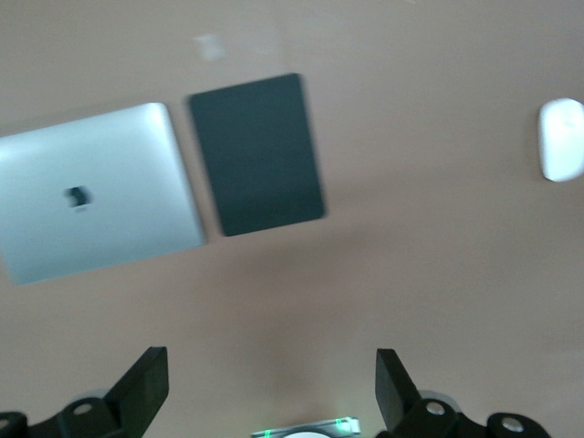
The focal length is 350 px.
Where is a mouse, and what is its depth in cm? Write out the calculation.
Location: (561, 139)
Edge pixels: (560, 99), (560, 182)
Apparent span = 182 - 99 = 83 px
Actual span ≈ 11.7 cm
Distance from the camera = focal length · actual span / apparent span = 350 · 11.7 / 83 = 49.3 cm
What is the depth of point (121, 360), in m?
0.593
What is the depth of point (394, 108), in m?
0.488
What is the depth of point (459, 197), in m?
0.527
